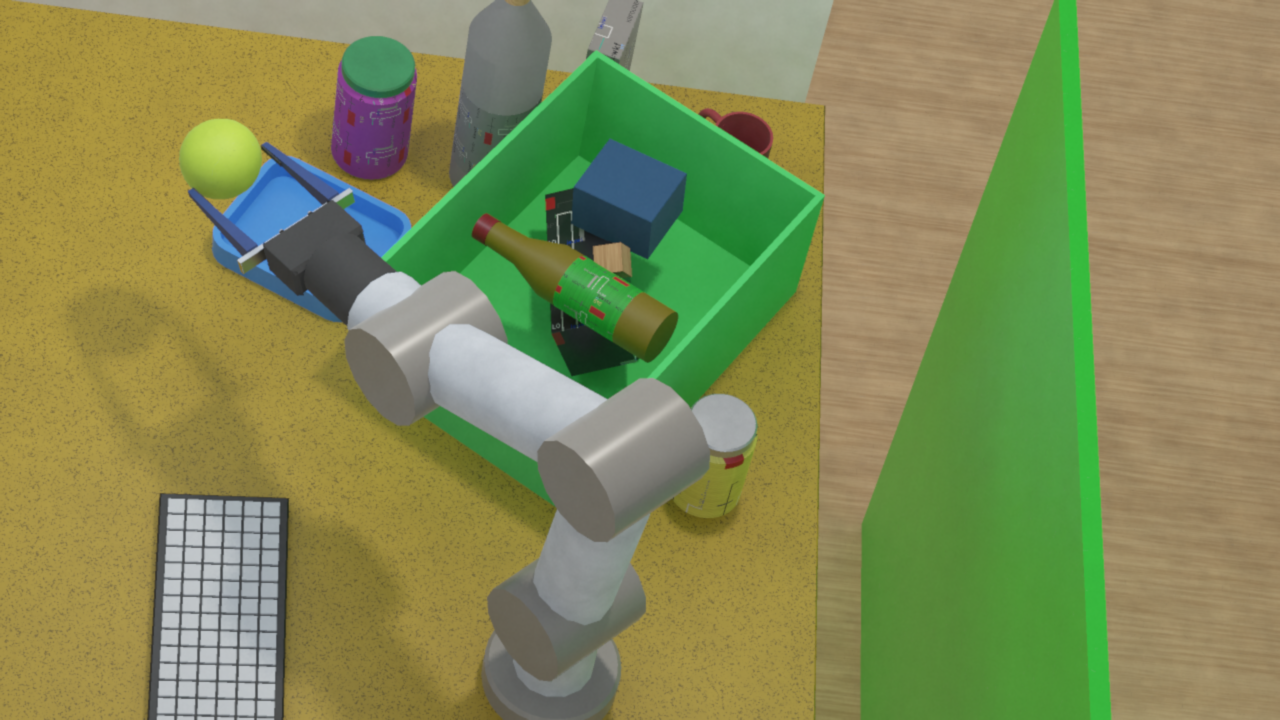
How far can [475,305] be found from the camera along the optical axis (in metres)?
2.80

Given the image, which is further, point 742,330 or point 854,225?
point 854,225

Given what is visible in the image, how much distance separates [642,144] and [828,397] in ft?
3.61

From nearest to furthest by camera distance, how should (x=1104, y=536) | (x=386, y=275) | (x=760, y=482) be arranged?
1. (x=386, y=275)
2. (x=760, y=482)
3. (x=1104, y=536)

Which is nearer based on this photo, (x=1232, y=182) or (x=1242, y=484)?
(x=1242, y=484)

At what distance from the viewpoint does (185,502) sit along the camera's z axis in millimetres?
3063

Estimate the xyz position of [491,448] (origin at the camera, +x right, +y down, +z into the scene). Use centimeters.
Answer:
(-15.3, 9.1, 314.0)

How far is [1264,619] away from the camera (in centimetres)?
423.8

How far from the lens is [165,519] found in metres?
3.05

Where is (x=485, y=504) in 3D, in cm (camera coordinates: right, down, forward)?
(-15.9, 14.8, 312.8)

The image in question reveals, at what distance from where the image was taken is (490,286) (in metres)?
3.29

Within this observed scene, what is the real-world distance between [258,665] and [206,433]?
0.29 meters

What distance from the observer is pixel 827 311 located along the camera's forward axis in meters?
4.45

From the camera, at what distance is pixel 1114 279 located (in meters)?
4.56

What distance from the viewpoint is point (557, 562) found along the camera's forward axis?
2.78 meters

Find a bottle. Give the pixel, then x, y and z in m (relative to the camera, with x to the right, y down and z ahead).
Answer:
(584, 289), at (-0.056, -0.072, 3.097)

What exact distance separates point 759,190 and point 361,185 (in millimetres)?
443

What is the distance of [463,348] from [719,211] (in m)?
0.64
